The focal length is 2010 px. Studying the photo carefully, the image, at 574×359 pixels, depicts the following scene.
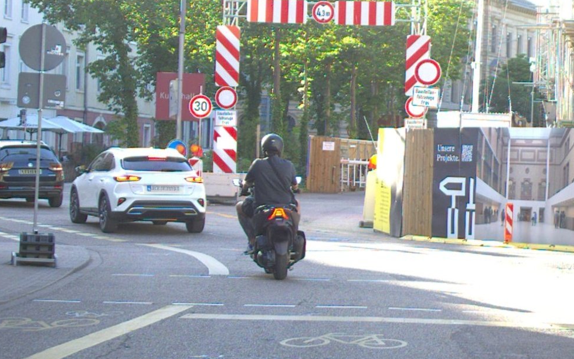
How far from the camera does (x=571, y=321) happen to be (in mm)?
19572

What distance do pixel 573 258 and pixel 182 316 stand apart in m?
13.9

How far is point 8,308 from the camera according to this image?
19.2 metres

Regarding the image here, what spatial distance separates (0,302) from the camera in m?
19.9

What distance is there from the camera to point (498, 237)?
34602 millimetres

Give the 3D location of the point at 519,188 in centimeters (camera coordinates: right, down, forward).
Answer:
(398, 15, 3429)

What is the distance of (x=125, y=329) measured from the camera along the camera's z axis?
17.5 metres

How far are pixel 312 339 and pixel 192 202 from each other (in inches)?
736

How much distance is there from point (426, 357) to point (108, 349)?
2.44 meters

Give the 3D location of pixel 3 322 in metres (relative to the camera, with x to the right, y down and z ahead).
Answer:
(-2.50, 1.26, 17.92)

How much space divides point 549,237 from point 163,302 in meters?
14.5

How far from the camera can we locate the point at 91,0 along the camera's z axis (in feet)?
223

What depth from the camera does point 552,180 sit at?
3369 cm

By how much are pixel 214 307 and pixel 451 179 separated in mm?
16598

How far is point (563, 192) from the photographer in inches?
1319

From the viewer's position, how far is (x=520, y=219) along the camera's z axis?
1323 inches

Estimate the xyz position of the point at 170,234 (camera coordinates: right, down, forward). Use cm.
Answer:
(-209, 98, 3643)
